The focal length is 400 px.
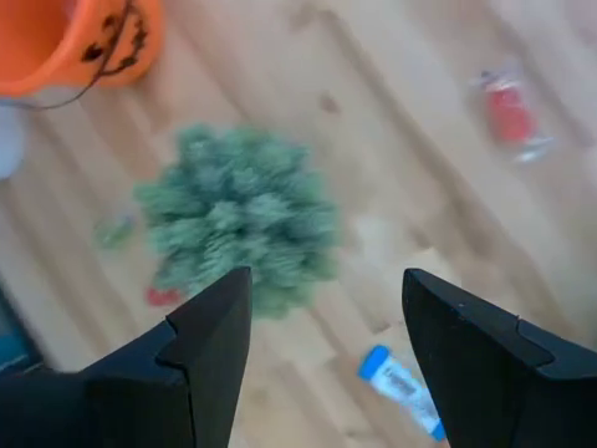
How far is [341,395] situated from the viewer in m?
0.393

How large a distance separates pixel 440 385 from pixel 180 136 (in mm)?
266

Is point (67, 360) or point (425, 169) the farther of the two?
point (67, 360)

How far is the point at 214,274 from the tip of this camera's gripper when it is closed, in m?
0.160

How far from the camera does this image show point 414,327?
0.329 ft

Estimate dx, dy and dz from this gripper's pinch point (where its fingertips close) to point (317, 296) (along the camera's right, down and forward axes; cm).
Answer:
(0.7, 5.1, 27.7)

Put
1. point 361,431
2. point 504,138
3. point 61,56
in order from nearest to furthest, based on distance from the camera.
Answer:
point 61,56, point 504,138, point 361,431

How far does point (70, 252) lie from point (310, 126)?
12.24 inches

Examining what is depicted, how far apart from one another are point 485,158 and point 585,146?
7.2 centimetres

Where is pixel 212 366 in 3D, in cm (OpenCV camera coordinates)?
(-1.4, 2.4, 6.8)

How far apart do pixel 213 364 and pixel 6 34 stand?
41.8 cm

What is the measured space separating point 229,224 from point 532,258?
250mm

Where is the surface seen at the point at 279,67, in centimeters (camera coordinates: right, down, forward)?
(-1.8, -14.2, 36.7)

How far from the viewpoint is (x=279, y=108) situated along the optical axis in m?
0.372

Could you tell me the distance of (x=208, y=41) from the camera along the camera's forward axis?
382 millimetres

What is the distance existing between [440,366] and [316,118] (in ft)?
0.999

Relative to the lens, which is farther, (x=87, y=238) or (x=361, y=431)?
(x=87, y=238)

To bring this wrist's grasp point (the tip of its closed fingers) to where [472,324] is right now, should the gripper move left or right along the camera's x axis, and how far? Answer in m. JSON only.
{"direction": "right", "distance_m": 0.021}

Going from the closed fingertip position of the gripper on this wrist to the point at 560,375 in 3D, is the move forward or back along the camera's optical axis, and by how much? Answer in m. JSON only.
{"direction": "back", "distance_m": 0.052}

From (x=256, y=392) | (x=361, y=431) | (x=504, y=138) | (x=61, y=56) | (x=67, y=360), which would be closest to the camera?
(x=61, y=56)

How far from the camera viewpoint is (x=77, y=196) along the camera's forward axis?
1.465 ft

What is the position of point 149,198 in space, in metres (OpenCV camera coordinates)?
(-0.104, -0.018, 0.282)

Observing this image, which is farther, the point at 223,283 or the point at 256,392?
the point at 256,392

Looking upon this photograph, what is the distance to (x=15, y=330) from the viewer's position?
49.8 centimetres

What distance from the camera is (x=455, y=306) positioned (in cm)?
8.1

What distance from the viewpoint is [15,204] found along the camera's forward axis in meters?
0.472

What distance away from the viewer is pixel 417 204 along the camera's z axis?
0.351 meters
